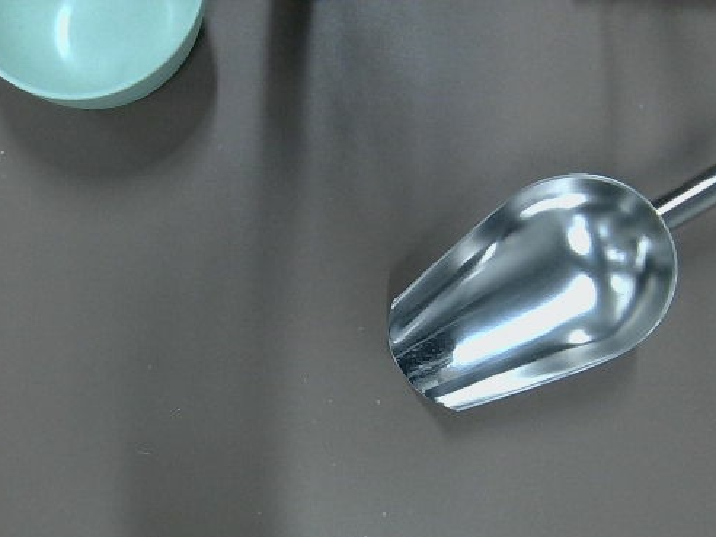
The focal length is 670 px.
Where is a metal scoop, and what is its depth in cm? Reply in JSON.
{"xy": [533, 291], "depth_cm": 35.8}
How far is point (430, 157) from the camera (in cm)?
39.2
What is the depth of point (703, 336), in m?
0.38
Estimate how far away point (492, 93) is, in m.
0.39
